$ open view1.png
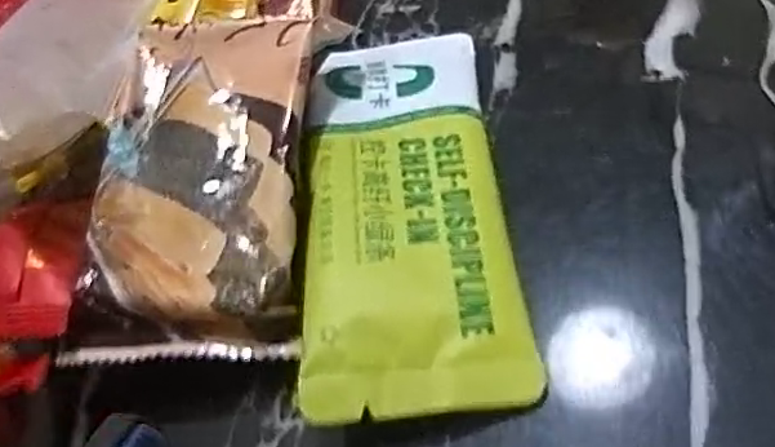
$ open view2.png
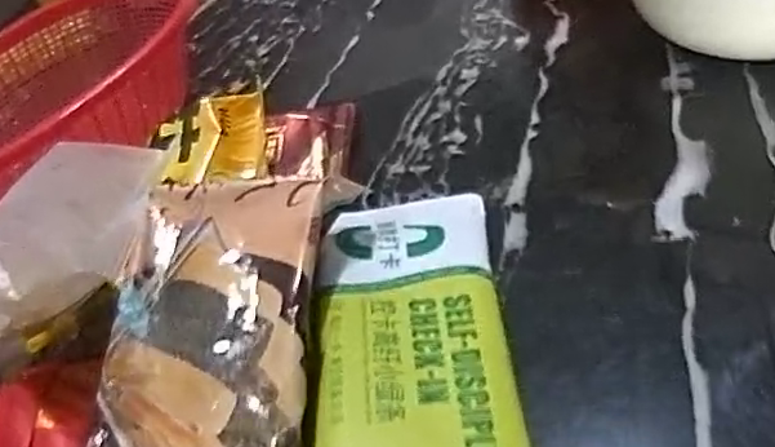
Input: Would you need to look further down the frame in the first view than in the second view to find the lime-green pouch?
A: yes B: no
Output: B
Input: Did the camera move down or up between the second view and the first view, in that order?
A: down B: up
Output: A
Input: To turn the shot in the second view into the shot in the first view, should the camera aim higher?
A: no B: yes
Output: A
